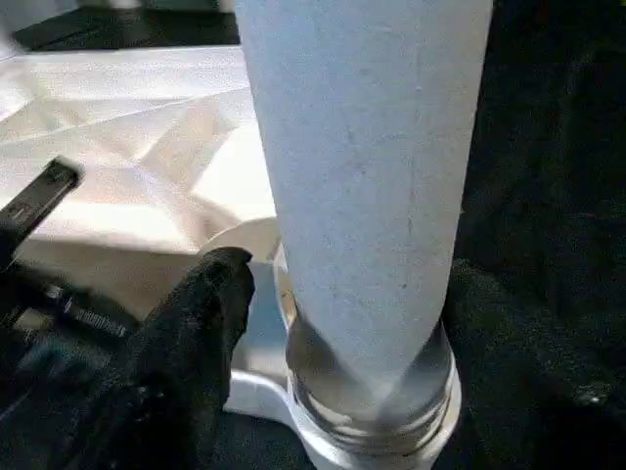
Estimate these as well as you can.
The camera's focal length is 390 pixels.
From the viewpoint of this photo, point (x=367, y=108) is 60 millimetres away.
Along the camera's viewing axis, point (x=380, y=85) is 58 millimetres out.
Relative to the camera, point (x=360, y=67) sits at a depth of 57 millimetres.
